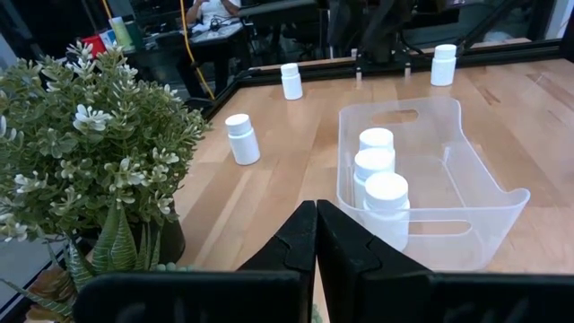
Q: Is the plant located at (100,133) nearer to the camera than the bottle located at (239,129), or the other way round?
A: The plant is closer.
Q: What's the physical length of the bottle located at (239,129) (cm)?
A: Approximately 7.7 centimetres.
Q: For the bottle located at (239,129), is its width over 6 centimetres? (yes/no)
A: no
